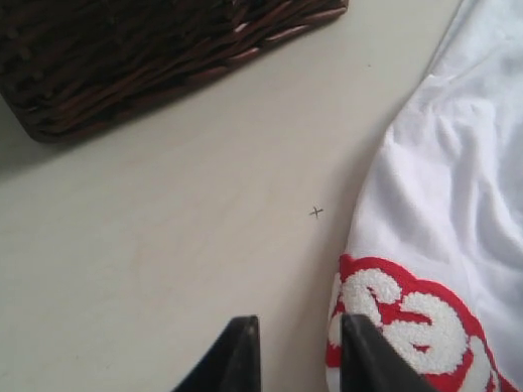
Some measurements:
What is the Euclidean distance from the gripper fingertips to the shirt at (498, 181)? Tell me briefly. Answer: Approximately 22.7 cm.
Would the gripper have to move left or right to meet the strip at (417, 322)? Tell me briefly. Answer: Right for the strip at (417, 322).
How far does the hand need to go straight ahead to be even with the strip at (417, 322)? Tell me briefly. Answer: 10.0 cm more.
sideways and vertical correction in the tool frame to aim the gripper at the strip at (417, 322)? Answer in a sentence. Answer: It's 5.6 cm right and 5.5 cm down in the gripper's frame.
